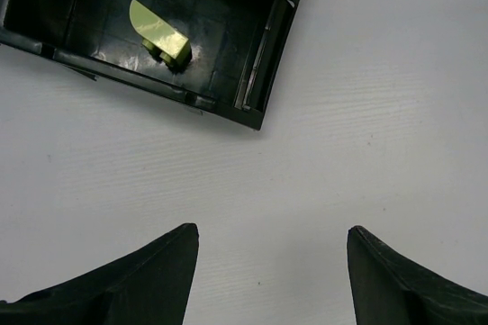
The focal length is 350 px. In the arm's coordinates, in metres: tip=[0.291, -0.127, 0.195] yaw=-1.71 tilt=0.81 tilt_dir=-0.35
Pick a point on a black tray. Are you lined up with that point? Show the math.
Black tray: at (67, 17)
Spot straight below the gripper: (234, 191)
Offset right in the image ~ -0.131 m
Offset up in the image ~ 0.139 m
Image right, in the arm's axes = (cos(yaw), sin(yaw)) = (cos(-1.71), sin(-1.71)) = (-0.139, -0.990)
Image up, in the arm's axes = (-sin(yaw), cos(yaw)) = (0.990, -0.139)
Move = offset right * image right + offset up * image up = -0.131 * (-0.139, -0.990) + 0.139 * (0.990, -0.139) = (0.156, 0.110) m
Goal = tip + move = (0.291, -0.127) + (0.156, 0.110) = (0.447, -0.017) m
Distance to move = sqrt(0.156**2 + 0.110**2) = 0.191 m
Lined up (within 0.02 m)? 0.191 >= 0.02, so no
